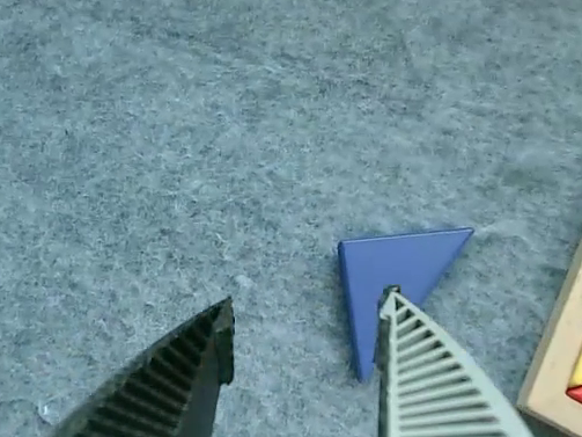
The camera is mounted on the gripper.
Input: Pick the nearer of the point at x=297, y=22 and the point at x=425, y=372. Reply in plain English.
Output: The point at x=425, y=372, by the look of it.
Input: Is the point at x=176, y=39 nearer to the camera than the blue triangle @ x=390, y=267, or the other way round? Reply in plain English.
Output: Looks like the blue triangle @ x=390, y=267.
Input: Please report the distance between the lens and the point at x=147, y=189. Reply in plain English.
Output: Roughly 7.8 inches from the viewpoint.
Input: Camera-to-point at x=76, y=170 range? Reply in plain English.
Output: Looks like 7.9 inches.
